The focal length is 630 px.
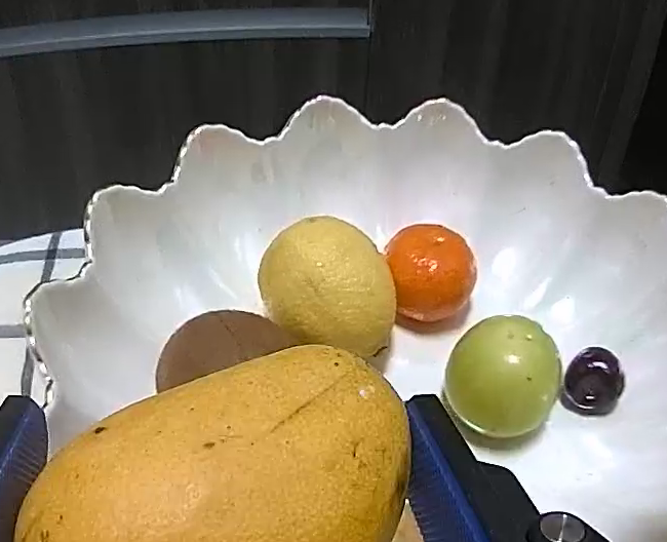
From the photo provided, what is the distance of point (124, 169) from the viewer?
2.681 ft

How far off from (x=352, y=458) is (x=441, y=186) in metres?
0.242

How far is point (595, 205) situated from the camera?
29.5 cm

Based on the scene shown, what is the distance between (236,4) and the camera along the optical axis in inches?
26.89

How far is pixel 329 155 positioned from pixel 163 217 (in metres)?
0.092

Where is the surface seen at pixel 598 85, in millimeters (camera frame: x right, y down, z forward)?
(390, -256, 826)

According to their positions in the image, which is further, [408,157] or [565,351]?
[408,157]

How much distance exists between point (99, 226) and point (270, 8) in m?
0.534

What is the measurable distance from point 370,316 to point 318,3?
0.558 metres

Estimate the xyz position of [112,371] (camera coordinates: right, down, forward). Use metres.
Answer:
(-0.085, 0.040, 0.233)

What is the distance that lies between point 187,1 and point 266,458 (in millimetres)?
688

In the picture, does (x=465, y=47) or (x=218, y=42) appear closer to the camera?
(x=218, y=42)

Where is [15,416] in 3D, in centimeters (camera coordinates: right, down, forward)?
(-5.4, 2.6, 9.7)

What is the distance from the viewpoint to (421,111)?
1.046 feet

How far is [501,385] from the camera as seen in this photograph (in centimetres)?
23.2

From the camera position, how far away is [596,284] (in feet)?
0.955

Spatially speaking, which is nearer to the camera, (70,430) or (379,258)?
(70,430)

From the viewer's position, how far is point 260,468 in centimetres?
9.2

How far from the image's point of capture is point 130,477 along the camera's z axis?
87 mm

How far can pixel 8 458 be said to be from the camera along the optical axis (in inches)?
3.43

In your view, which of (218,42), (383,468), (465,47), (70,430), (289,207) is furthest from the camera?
(465,47)

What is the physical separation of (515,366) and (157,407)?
0.165 metres

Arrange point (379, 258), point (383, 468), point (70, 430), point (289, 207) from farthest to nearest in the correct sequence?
1. point (289, 207)
2. point (379, 258)
3. point (70, 430)
4. point (383, 468)
